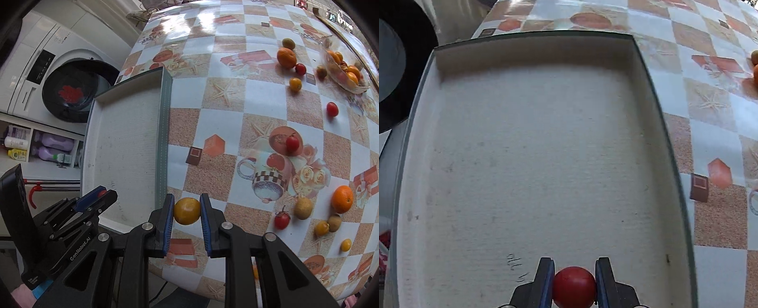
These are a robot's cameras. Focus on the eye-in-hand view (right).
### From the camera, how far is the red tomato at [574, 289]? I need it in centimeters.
9.9 centimeters.

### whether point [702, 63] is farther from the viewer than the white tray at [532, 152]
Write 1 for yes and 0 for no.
1

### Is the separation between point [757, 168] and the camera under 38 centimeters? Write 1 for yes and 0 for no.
1

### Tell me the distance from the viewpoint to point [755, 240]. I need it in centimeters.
18.0 centimeters.

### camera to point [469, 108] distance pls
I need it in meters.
0.222 meters.

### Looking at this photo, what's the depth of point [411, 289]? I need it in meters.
0.135 meters.

